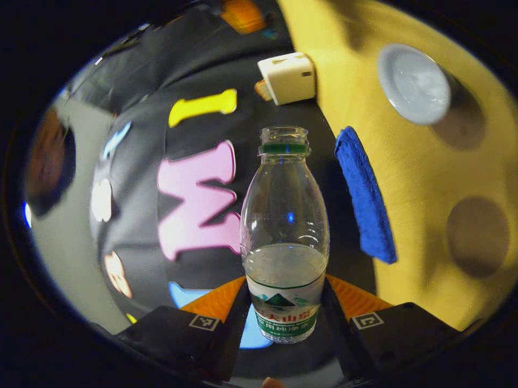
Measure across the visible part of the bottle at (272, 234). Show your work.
Actual size ≈ 5.6 cm
Opposite edges: (240, 234), (328, 234)
Size in the image = 328 - 240 = 88 px
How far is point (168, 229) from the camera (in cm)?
41.8
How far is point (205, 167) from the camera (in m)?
0.447
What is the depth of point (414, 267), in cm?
18.1
